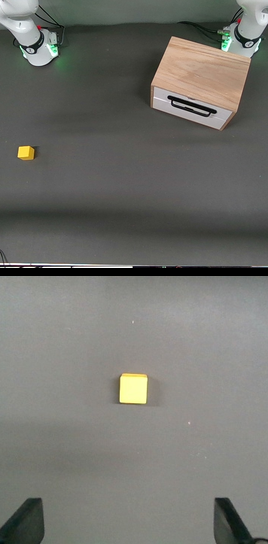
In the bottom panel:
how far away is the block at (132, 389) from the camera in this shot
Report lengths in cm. About 54.5 centimeters
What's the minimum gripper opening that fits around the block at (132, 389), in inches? About 2.0 inches
